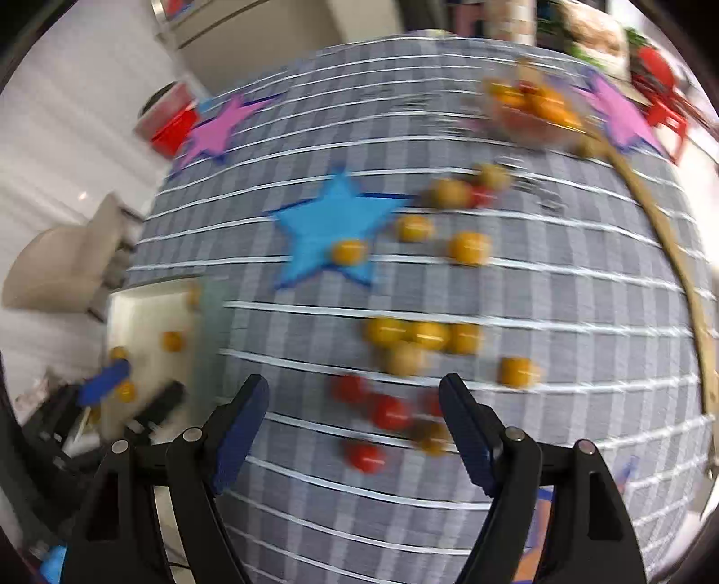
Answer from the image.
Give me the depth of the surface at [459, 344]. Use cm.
15.8 cm

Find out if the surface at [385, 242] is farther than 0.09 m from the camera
yes

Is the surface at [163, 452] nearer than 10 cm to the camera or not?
yes

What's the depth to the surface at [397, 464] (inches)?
6.4 in

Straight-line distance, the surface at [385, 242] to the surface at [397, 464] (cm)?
16.1 cm

